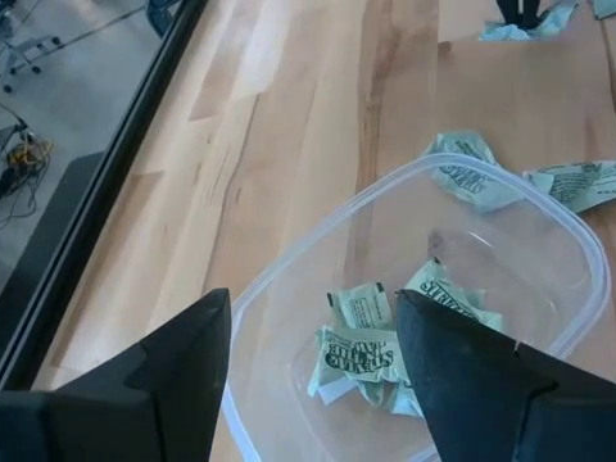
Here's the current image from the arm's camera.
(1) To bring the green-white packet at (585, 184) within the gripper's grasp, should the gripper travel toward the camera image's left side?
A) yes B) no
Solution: B
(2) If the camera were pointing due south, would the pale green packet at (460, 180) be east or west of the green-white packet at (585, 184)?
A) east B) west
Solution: A
